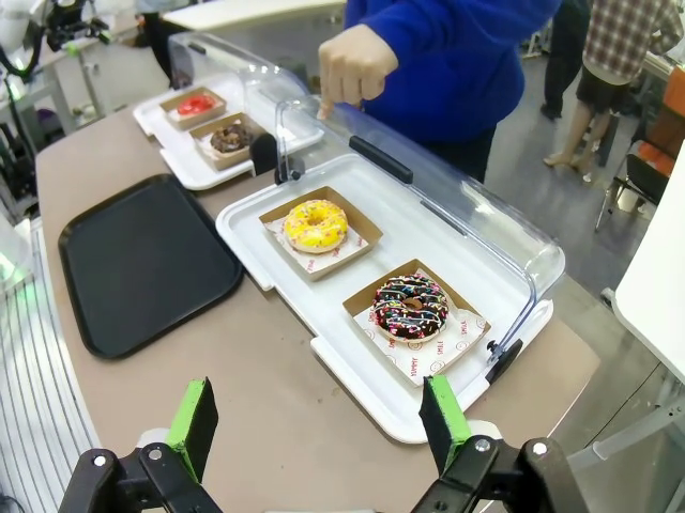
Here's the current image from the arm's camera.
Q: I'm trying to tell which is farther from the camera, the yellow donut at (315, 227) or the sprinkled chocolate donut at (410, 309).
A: Of the yellow donut at (315, 227) and the sprinkled chocolate donut at (410, 309), the more distant from the viewpoint is the yellow donut.
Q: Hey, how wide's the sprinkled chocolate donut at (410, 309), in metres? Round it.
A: The span of the sprinkled chocolate donut at (410, 309) from edge to edge is 0.09 metres.
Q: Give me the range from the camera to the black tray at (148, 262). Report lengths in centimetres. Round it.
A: From the lens, the black tray at (148, 262) is about 56 centimetres away.
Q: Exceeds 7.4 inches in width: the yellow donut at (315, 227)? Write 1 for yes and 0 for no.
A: 0
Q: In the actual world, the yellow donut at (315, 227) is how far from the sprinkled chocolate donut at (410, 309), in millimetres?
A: The yellow donut at (315, 227) and the sprinkled chocolate donut at (410, 309) sit about 186 millimetres from each other.
